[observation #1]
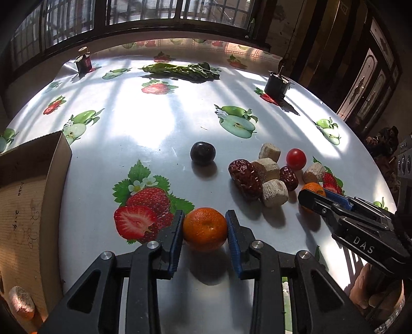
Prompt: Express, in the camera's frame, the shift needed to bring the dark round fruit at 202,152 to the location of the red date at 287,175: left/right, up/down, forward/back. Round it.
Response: right: 0.10 m / down: 0.02 m / forward: 0.00 m

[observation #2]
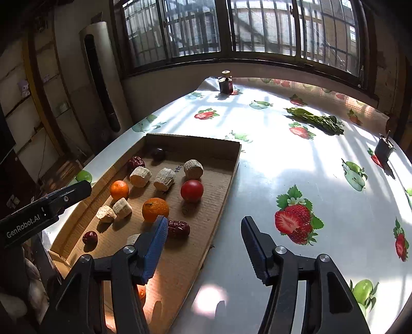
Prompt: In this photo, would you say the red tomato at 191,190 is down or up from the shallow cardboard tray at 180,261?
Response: up

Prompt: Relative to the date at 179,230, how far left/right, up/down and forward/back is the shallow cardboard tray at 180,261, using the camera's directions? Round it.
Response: right: 0.00 m / down: 0.03 m / back: 0.01 m

